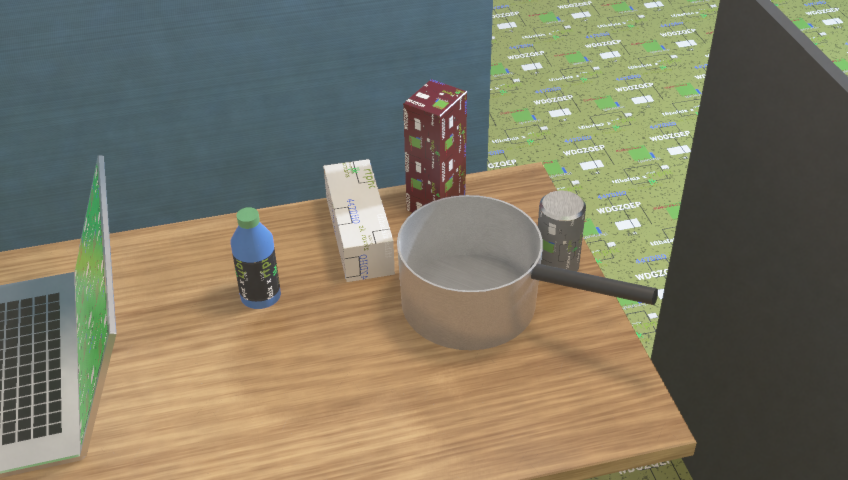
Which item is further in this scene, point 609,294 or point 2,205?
point 2,205

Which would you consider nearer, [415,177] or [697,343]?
[415,177]

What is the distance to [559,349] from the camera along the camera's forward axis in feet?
4.744

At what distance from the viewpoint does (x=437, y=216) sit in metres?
1.526

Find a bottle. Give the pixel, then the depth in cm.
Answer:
(255, 261), 145.1 cm

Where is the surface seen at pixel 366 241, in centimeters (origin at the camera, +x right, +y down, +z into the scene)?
(-8.3, 0.2, 151.6)

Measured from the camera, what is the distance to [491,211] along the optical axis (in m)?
1.525

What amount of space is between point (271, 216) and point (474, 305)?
1.427 ft

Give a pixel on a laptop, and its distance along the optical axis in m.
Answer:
(57, 351), 1.438 m

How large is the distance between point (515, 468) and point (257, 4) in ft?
3.105

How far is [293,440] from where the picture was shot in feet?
4.382

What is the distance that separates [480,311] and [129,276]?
544 mm

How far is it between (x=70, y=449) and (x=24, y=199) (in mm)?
779

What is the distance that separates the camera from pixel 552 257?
4.980ft

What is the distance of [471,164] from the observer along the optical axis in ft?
7.088

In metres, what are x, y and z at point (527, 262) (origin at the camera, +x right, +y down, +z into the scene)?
(0.150, 0.033, 1.523)

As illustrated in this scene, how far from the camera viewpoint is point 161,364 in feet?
4.708

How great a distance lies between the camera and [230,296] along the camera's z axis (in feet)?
5.027

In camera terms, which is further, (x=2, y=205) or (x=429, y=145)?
(x=2, y=205)
